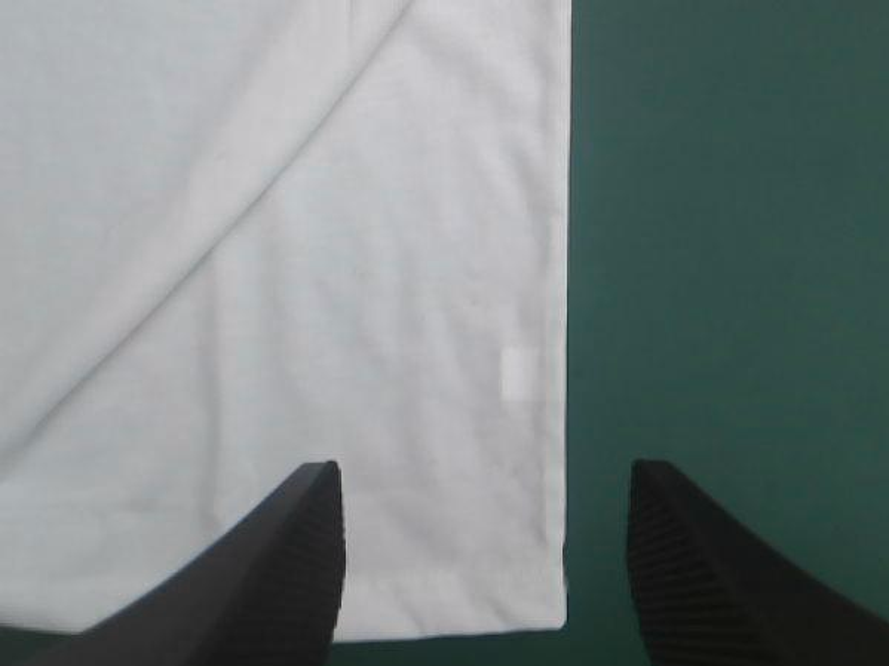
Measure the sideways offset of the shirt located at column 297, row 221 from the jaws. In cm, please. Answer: Probably 6.5 cm left.
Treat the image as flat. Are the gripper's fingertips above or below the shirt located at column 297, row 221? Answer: The gripper's fingertips appear below the shirt located at column 297, row 221 in the image.
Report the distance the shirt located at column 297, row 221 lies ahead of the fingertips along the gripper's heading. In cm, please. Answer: 15.7 cm forward.
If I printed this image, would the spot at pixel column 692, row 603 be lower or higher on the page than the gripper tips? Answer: In the image, the spot at pixel column 692, row 603 appears lower than the gripper tips.
